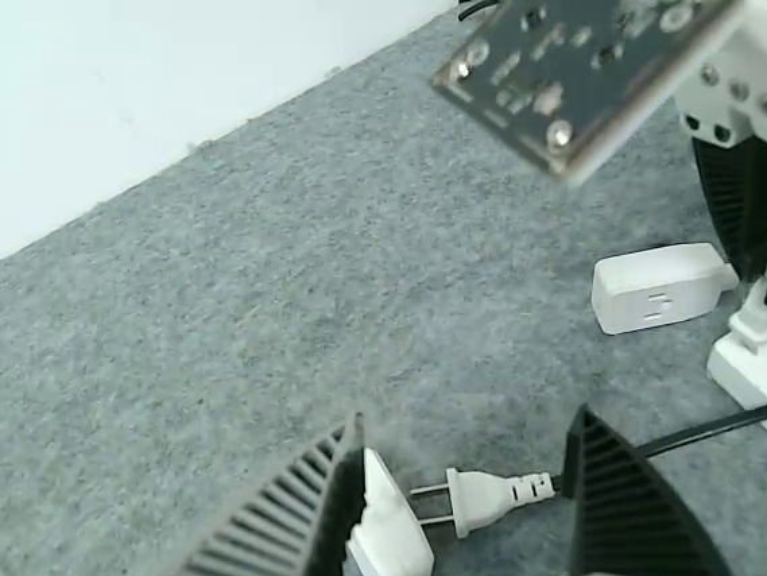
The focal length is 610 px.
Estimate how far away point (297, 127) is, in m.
0.432
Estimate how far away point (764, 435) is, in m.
0.222
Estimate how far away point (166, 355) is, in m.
0.318
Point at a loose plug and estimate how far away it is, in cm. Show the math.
Position in the image: (491, 497)
Endpoints: (472, 471), (494, 520)
Size in pixels = √((494 - 472)² + (520 - 471)²) = 54 px
Physical size ≈ 1.9 cm
Depth = focal length × physical size / size in pixels = 610 × 1.9 / 54 = 21.5 cm
